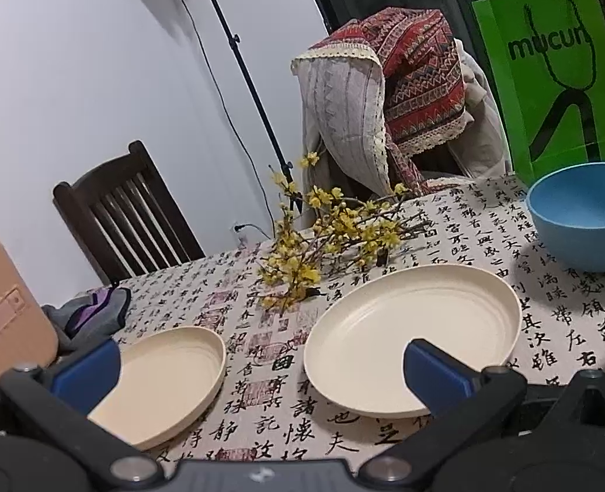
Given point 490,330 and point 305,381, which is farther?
point 305,381

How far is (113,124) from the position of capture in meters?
1.20

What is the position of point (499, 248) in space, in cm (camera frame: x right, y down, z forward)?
(23.8, 0.3, 48.5)

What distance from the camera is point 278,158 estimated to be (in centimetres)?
187.5

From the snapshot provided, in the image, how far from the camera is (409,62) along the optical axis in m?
1.03

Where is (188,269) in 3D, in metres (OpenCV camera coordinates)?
(-0.210, 0.044, 0.787)

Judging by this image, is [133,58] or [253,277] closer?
[253,277]

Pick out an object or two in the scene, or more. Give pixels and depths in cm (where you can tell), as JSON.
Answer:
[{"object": "smaller plate", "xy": [169, 379], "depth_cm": 48.0}, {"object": "blue bowl", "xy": [595, 221]}]

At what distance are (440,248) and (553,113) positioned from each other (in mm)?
248

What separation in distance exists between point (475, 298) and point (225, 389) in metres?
0.27

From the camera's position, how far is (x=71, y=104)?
1.02 meters

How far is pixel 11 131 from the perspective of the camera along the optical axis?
80.6cm

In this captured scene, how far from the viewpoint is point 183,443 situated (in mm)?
377

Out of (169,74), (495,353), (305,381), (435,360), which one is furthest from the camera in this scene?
(169,74)

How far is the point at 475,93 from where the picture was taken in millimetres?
1070

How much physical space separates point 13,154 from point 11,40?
33.2 centimetres

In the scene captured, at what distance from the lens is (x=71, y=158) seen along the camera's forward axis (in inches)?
39.00

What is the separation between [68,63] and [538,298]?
4.096 ft
